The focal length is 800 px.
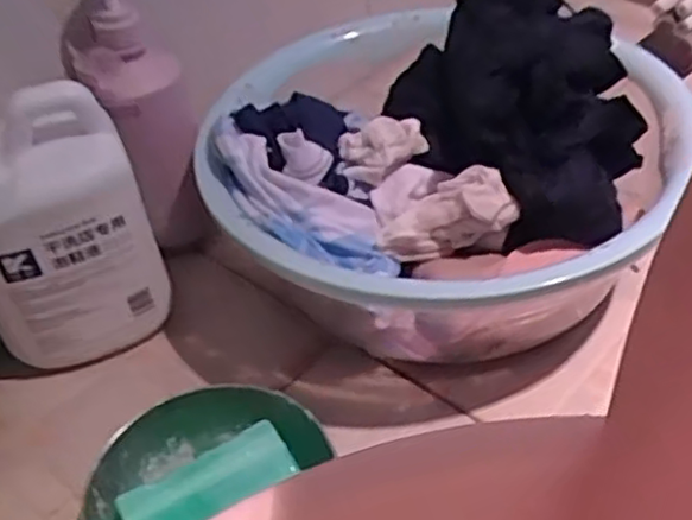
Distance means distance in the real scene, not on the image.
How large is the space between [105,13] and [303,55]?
0.195m

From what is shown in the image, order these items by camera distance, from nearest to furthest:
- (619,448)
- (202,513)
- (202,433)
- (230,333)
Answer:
(619,448) < (202,513) < (202,433) < (230,333)

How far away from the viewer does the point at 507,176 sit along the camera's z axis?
59.2 cm

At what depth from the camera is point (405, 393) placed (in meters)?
0.609

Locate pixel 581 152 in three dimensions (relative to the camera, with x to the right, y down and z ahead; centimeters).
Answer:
(16.9, -7.7, 57.7)

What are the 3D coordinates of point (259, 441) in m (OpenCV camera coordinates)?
(-0.055, 0.116, 0.511)

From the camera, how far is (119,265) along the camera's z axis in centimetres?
61.1

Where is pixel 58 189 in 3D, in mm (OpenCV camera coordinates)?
(-205, -50, 586)

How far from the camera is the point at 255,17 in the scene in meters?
1.013

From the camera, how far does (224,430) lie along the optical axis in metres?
0.542

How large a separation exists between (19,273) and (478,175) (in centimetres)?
33.9

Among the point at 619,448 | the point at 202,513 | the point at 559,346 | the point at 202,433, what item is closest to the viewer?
the point at 619,448

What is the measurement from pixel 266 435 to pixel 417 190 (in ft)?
0.757

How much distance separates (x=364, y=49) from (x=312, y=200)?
0.855 ft

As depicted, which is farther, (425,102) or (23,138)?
(425,102)

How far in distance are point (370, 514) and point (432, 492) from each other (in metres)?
0.029

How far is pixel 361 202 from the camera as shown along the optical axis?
620 millimetres

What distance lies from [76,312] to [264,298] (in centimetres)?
15.9

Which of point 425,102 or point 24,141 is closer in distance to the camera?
point 24,141

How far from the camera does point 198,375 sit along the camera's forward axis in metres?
0.649

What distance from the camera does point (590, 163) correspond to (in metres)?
0.575

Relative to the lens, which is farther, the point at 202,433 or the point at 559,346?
the point at 559,346

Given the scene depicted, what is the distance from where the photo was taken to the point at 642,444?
295 millimetres
